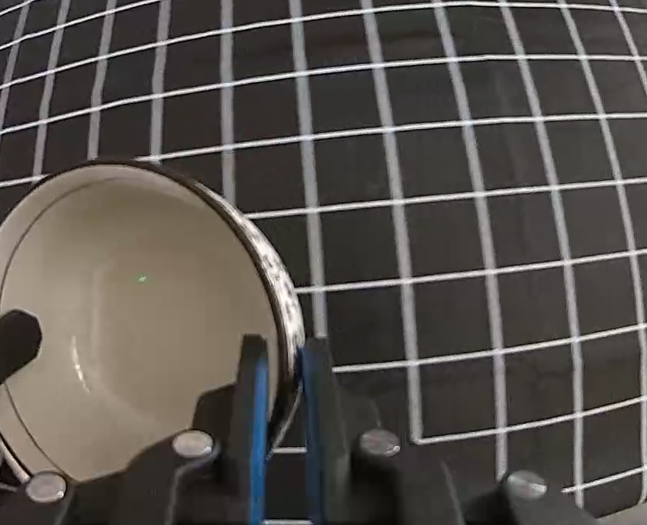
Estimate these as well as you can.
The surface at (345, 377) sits two hundred sixty-six millimetres from the camera.
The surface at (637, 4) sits two hundred eighty-three millimetres from the camera.
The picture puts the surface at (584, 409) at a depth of two hundred forty-nine millimetres.
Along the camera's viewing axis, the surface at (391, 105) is two hundred eighty-eight millimetres out.
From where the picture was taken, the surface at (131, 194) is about one hundred forty-one millimetres away.
